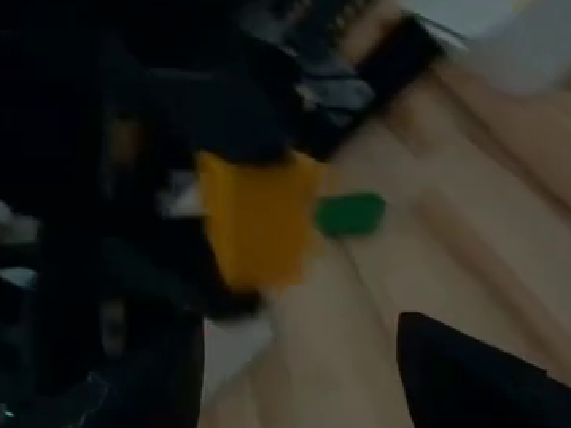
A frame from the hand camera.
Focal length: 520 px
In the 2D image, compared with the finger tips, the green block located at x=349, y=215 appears higher.
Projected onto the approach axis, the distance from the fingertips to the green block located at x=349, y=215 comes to 33.8 cm.
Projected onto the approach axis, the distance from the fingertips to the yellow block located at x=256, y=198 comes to 0.8 cm.
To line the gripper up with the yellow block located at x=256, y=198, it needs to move 1.1 cm left.
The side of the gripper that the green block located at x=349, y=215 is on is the right.
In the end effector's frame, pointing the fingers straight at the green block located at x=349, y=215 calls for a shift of 6.9 cm right and 8.2 cm down.
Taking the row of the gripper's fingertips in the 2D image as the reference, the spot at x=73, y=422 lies below it.
